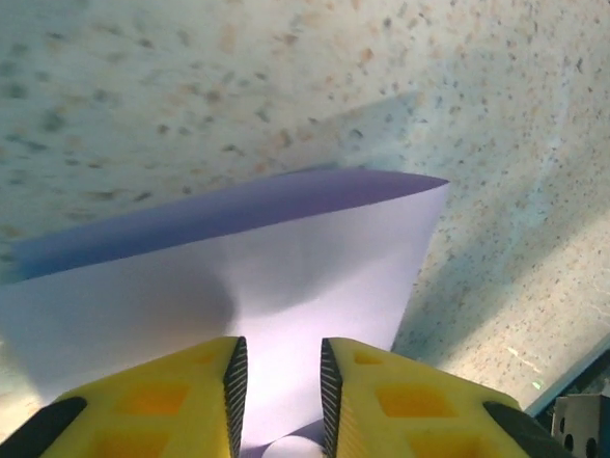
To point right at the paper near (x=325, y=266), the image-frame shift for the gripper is up.
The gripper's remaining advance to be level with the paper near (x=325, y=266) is 0.021 m.
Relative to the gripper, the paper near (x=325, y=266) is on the right.
